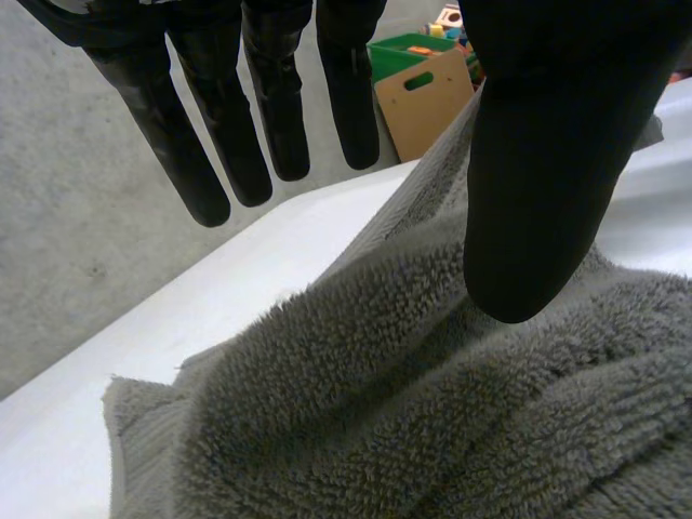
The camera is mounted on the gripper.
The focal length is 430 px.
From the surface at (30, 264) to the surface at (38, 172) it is 5.0in.
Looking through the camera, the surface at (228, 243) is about 30.5in away.
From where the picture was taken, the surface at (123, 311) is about 24.9in away.
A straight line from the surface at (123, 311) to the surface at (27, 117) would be 11.5in long.
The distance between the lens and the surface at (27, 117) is 22.2in.
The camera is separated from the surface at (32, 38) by 22.9in.
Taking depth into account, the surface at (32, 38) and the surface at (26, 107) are 4.1in apart.
